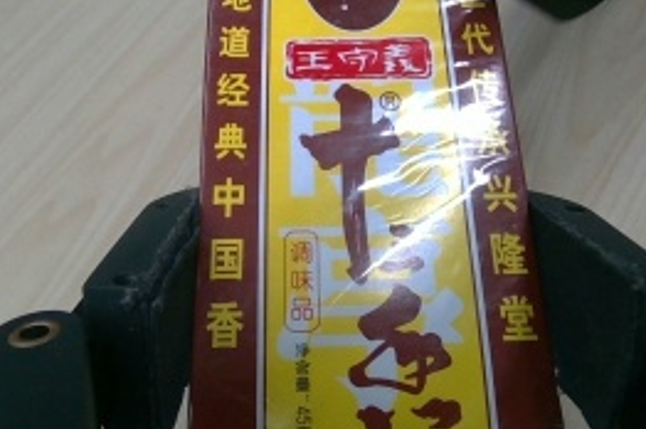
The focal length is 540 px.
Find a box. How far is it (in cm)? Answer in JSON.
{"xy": [371, 348], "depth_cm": 7.5}
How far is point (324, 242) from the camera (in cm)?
8.0
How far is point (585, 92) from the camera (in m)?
0.189
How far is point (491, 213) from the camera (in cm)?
8.2
